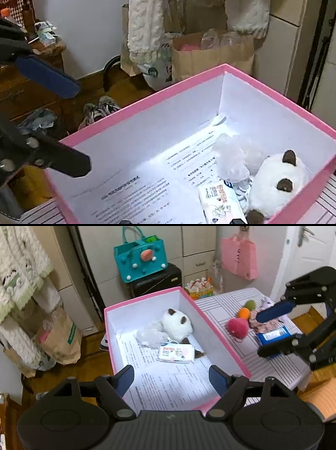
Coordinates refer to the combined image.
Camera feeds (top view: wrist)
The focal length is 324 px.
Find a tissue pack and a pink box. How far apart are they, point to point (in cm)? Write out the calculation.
Tissue pack: at (219, 211), depth ≈ 35.9 cm
Pink box: at (298, 201), depth ≈ 29.8 cm
Gap across the image ≈ 7.3 cm
Depth gap = 35.9 - 29.8 = 6.1 cm
Total distance = √(gap across the image² + depth gap²) = √(7.3² + 6.1²) = 9.5 cm
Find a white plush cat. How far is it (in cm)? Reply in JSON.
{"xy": [278, 182], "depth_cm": 34.5}
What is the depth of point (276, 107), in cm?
39.3
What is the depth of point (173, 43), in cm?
119.3
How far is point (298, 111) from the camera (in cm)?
36.8
